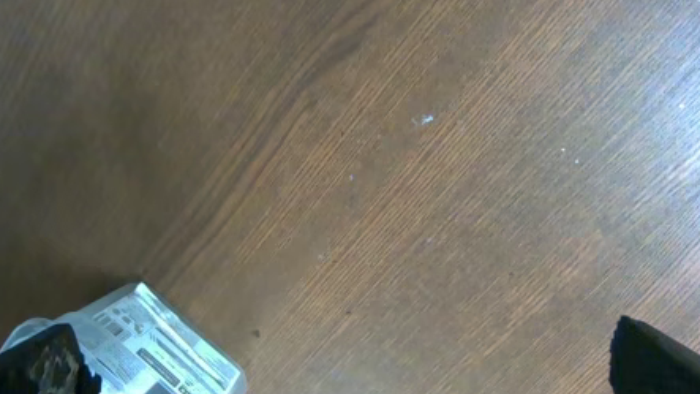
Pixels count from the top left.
Q1. How much distance separates the camera from point column 38, row 212?
A1. 36.3 centimetres

Q2. Depth to point column 337, row 181, please.
A2. 31.9 centimetres

Q3. Judging from the image, how far is point column 217, row 121 from point column 474, row 198?
A3. 16.7 centimetres

Q4. Tell me the distance from the viewpoint to point column 694, row 116.
A4. 27.7 centimetres

Q5. Distance of point column 38, row 212 relative to point column 337, row 181?
A5. 22.4 centimetres

Q6. what's the real distance point column 403, row 277 to point column 694, row 116
A6. 18.3 centimetres

Q7. Judge whether point column 474, row 198 lies more than 10 centimetres away from the camera. Yes or no?
A7. yes

Q8. Depth of point column 217, row 121 from the viewer?
A8. 32.3 centimetres

